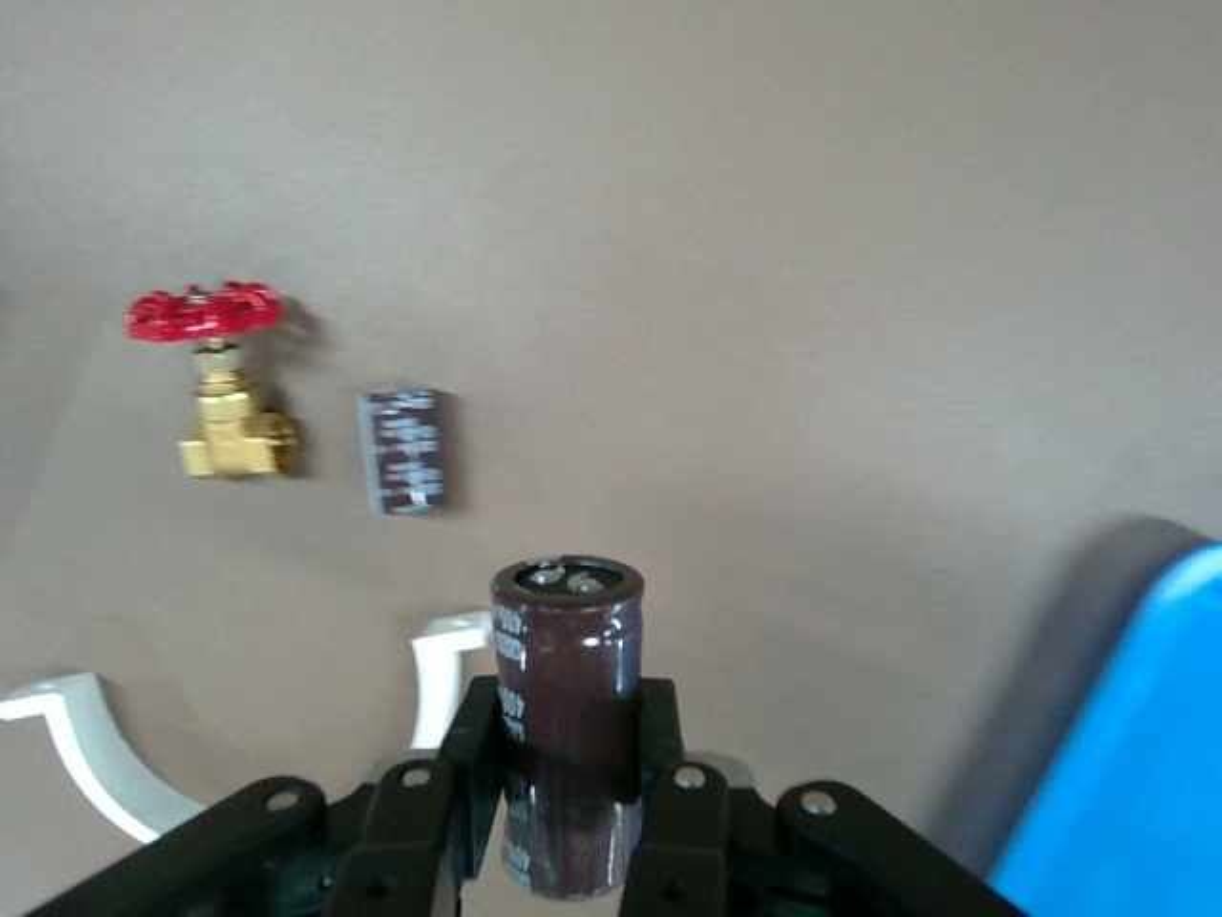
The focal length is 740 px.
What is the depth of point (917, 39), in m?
0.28
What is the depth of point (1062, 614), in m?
0.31
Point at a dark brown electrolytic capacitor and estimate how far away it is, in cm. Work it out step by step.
Location: (566, 688)
Edge pixels: (505, 727), (638, 727)
Span in pixels = 638 - 505 = 133 px
Real span ~ 2.6 cm
Depth = focal length * real span / span in pixels = 740 * 2.6 / 133 = 14.5 cm
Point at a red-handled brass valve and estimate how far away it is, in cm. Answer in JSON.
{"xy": [220, 383], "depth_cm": 27.3}
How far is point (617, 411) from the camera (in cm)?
30.2
